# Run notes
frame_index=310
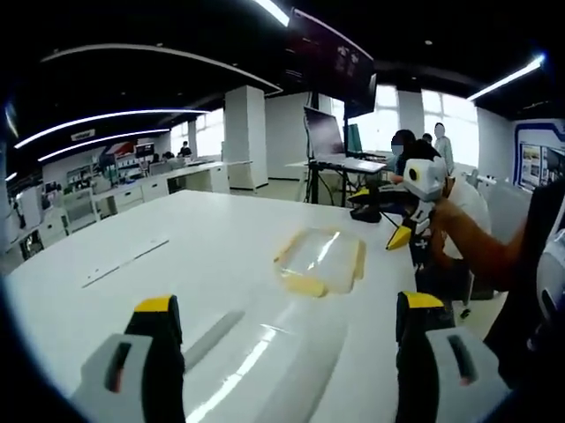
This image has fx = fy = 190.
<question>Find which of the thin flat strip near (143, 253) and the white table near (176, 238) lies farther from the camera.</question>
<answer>The white table.</answer>
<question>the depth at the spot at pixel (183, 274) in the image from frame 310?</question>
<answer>30.7 cm.</answer>
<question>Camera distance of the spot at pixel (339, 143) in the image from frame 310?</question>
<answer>93.4 cm.</answer>
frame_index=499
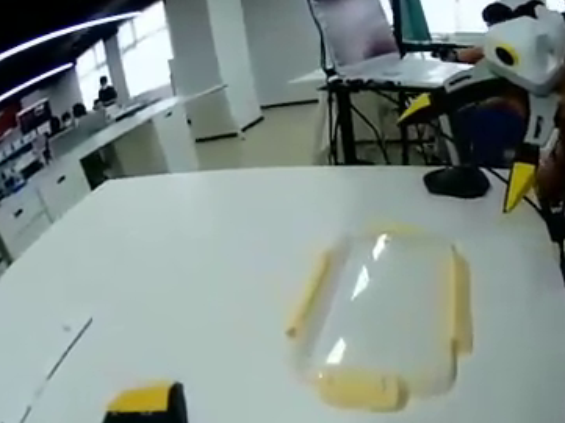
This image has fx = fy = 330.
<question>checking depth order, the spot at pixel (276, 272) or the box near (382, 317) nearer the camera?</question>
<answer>The box near (382, 317).</answer>
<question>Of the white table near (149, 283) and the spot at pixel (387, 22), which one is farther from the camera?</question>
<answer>The spot at pixel (387, 22).</answer>
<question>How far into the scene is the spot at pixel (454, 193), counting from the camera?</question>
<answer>42.7 cm.</answer>
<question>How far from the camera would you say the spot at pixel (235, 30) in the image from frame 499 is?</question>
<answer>394.2 cm.</answer>
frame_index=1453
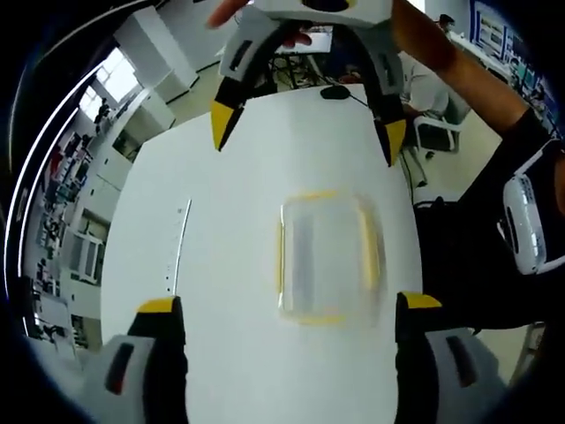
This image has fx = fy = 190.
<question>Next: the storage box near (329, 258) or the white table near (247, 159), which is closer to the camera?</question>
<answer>The storage box.</answer>
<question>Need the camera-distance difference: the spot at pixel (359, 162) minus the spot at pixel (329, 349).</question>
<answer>13.9 cm.</answer>
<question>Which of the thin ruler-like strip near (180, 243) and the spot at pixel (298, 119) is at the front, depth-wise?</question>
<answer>The thin ruler-like strip near (180, 243).</answer>
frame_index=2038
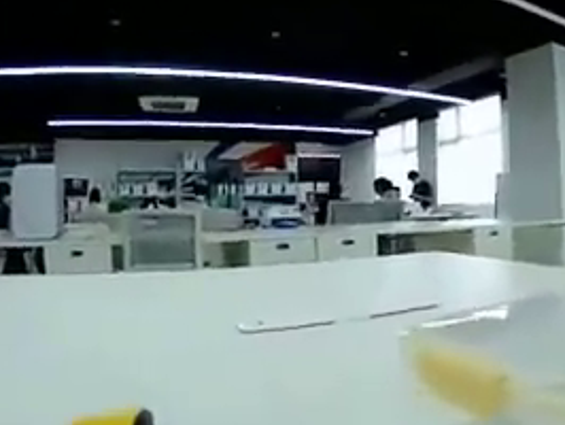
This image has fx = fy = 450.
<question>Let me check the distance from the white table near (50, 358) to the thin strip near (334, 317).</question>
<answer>37.6 cm.</answer>
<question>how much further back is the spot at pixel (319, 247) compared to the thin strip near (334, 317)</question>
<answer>207.4 cm.</answer>
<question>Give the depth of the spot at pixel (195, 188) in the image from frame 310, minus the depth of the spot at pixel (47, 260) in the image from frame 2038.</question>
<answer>75.2 cm.</answer>
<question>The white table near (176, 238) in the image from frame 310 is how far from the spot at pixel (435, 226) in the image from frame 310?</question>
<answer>62.2 cm.</answer>
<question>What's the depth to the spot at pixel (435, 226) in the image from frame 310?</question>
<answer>27.5 cm.</answer>
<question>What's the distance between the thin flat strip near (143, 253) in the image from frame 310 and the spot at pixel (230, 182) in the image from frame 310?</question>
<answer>427.1 cm.</answer>
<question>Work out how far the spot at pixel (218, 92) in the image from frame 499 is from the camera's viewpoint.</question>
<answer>390.5 cm.</answer>
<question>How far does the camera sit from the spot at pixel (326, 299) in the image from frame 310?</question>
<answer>25.2 cm.</answer>
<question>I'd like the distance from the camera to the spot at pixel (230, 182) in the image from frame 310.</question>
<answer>442.5 cm.</answer>
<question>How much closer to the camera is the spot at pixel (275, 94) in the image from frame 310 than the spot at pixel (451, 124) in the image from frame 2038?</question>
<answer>112.3 cm.</answer>
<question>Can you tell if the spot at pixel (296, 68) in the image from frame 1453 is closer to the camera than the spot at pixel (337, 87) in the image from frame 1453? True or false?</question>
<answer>False.</answer>
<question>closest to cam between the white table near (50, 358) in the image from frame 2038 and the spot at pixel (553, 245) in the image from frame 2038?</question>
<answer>The white table near (50, 358) in the image from frame 2038.</answer>
